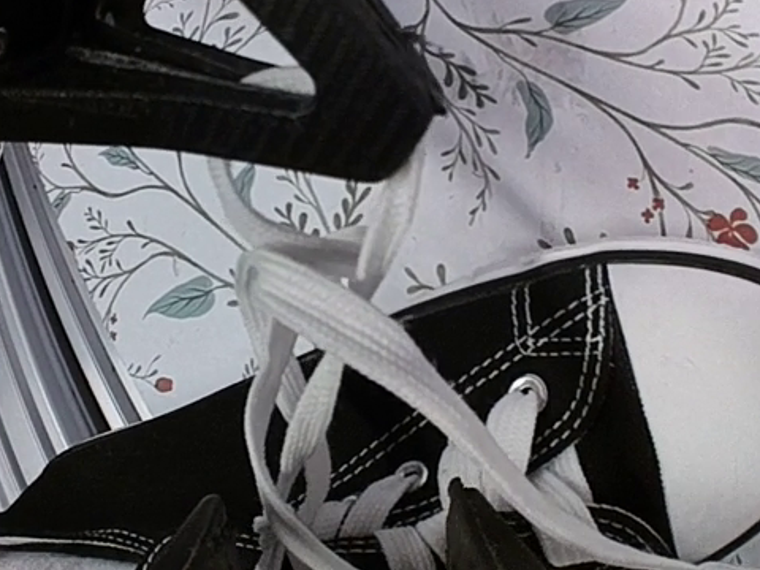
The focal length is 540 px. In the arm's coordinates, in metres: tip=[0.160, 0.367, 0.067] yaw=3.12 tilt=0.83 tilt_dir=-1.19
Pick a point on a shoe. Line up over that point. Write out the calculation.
Shoe: at (632, 395)
Going straight down, the gripper lands at: (365, 505)
Offset right in the picture ≈ 0.056 m
Offset up in the picture ≈ 0.019 m
Picture right, in the arm's axes = (cos(yaw), sin(yaw)) = (cos(3.12), sin(3.12)) = (-1.000, 0.022)
Picture up, in the arm's axes = (-sin(yaw), cos(yaw)) = (-0.022, -1.000)
Move = offset right × picture right + offset up × picture up = 0.056 × (-1.000, 0.022) + 0.019 × (-0.022, -1.000) = (-0.056, -0.018) m
Goal = tip + move = (0.160, 0.367) + (-0.056, -0.018) = (0.104, 0.349) m
Distance to move = √((-0.056)² + (-0.018)²) = 0.059 m
Already lined up (within 0.02 m)? 0.059 ≥ 0.02, so no
